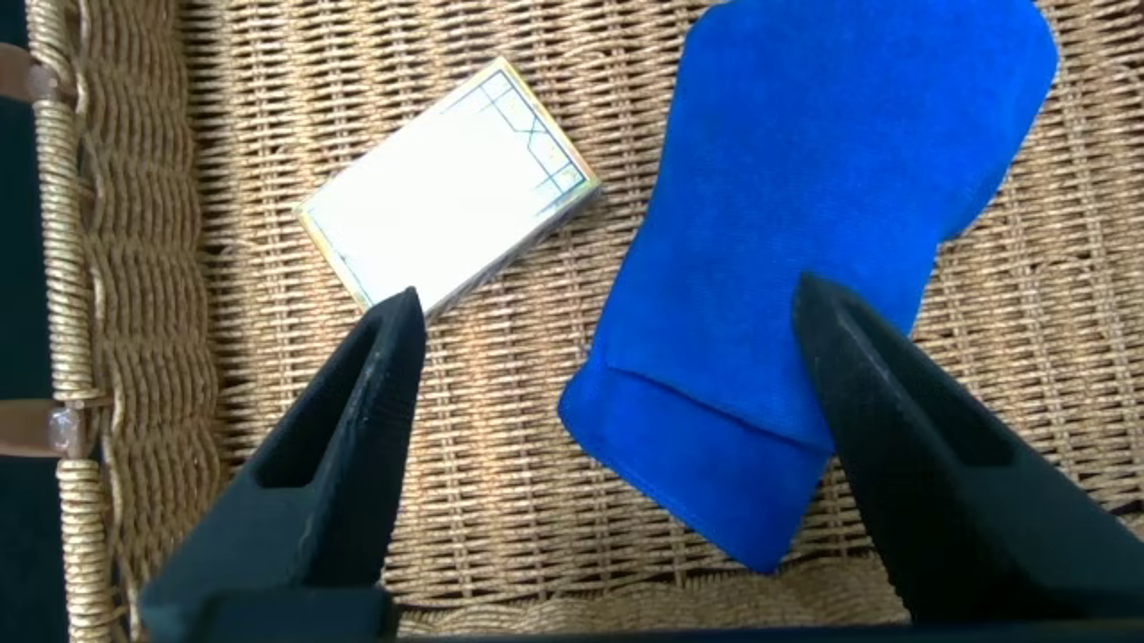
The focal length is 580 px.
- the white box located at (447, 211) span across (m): 0.064
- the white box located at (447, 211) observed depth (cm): 21.2
